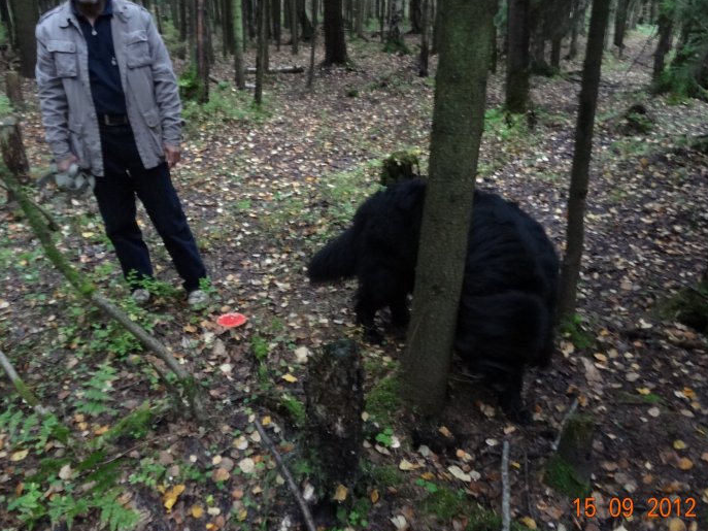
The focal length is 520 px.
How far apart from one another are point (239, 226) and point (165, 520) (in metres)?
3.75

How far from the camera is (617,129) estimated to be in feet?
31.2

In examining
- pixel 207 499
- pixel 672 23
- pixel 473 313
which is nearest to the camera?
pixel 207 499

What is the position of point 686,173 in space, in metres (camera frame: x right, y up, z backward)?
(4.76, 1.32, -7.53)

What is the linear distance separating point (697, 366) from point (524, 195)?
3.49 meters

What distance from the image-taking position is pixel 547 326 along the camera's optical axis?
3.32m

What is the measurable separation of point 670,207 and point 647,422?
4.14m

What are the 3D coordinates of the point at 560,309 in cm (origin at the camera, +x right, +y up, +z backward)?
(165, -35, -422)

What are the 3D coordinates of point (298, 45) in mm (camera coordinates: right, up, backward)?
(-2243, 8824, -20520)

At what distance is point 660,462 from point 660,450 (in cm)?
10

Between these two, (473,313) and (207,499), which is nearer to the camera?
(207,499)

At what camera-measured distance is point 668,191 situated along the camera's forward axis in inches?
279

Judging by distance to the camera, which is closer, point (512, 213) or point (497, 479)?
point (497, 479)

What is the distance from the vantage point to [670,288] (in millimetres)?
4949

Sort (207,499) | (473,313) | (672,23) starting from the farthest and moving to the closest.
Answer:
(672,23), (473,313), (207,499)

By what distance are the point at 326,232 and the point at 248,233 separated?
2.83ft

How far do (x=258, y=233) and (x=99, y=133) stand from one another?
2437 mm

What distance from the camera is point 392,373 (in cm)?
347

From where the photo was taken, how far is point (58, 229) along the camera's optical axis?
13.1ft

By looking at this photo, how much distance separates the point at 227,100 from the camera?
1081cm

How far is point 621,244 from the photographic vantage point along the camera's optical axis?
5815 millimetres

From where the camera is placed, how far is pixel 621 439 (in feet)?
11.0

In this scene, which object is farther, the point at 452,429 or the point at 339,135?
the point at 339,135
